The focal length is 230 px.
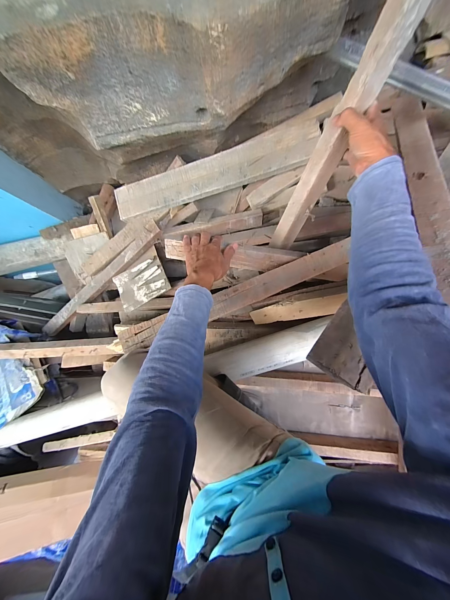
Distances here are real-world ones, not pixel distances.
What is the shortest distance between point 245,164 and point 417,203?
513mm

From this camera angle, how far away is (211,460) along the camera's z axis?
43.9 cm

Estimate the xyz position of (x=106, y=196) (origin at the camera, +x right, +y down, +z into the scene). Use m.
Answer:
(-0.498, -0.433, 0.959)

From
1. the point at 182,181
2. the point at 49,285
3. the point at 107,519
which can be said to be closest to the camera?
the point at 107,519

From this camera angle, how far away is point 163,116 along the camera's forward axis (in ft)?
1.769

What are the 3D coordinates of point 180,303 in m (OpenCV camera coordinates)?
(-0.078, 0.007, 0.404)

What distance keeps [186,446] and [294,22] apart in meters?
0.698

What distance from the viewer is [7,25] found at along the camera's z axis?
37.9 cm

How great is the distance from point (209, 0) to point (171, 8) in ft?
0.203

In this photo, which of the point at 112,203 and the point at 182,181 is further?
the point at 112,203

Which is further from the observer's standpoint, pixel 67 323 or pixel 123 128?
pixel 67 323

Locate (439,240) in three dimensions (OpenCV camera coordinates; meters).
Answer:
(0.354, -0.099, 0.378)

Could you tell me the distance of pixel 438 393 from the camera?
200 mm

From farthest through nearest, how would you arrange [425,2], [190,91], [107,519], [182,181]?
[182,181]
[190,91]
[425,2]
[107,519]

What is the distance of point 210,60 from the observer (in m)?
0.410

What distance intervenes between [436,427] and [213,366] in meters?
0.471

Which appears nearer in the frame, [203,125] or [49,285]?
[203,125]

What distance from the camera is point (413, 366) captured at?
23.0 cm

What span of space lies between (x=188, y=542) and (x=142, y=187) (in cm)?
97.4

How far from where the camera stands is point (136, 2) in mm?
360

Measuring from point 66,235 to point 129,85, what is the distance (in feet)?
2.218

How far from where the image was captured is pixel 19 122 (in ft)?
2.327

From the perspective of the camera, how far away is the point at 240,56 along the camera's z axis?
41.9 cm
